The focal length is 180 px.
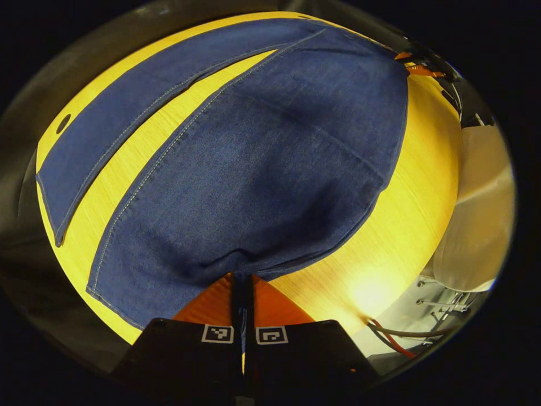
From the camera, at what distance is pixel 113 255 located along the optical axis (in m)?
0.114

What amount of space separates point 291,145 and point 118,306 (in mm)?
250

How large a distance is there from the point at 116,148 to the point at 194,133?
0.099 meters

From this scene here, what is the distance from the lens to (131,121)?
0.130 metres

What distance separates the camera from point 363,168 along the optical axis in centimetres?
12.9

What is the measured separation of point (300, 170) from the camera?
128 mm

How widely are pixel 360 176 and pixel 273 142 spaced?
0.246 ft

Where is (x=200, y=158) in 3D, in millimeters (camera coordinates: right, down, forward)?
(-54, -40, 127)

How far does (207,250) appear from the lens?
0.120 m

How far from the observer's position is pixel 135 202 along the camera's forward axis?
123 mm

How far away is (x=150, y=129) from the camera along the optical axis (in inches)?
5.28

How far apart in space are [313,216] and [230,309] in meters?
0.088

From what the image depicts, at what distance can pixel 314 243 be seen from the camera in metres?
0.121

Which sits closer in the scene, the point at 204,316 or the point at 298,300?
the point at 204,316

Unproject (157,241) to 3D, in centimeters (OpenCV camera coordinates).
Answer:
(-8.8, 3.5, 11.8)

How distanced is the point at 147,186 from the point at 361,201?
6.86 inches

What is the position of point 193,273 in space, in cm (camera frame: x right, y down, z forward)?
(-5.7, 6.2, 11.7)

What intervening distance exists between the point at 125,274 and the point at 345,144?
0.771ft

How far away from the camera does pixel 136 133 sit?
134 mm

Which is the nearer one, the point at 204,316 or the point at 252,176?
the point at 204,316

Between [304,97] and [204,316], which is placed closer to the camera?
[204,316]
